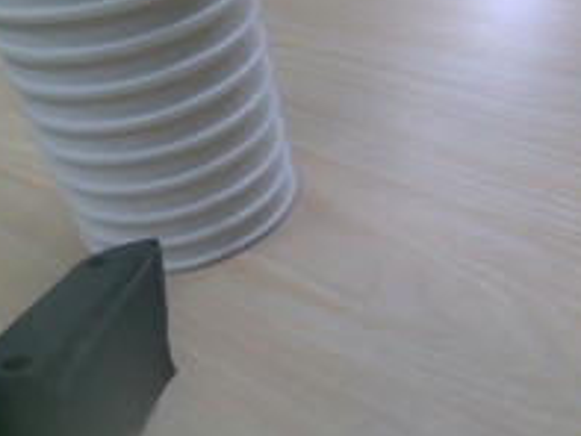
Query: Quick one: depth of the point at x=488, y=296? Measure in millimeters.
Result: Roughly 196 millimeters.
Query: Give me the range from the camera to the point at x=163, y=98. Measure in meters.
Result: Approximately 0.194 meters.
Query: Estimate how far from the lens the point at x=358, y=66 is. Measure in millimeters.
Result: 336 millimeters, roughly.
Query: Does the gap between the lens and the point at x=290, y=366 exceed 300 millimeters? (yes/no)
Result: no
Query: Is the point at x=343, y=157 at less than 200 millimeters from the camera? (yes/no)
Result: no
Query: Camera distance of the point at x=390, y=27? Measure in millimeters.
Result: 368 millimeters from the camera.
